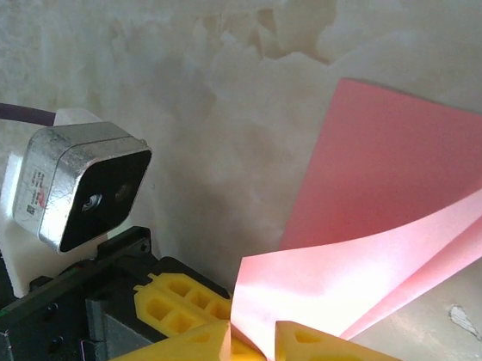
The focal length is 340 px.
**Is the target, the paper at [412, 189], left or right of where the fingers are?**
right

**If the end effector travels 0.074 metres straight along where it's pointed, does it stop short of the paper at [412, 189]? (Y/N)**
N

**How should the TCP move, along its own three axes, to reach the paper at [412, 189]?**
0.056 metres to the right, 0.027 metres up, 0.041 metres forward

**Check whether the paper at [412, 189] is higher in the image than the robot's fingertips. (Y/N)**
Y

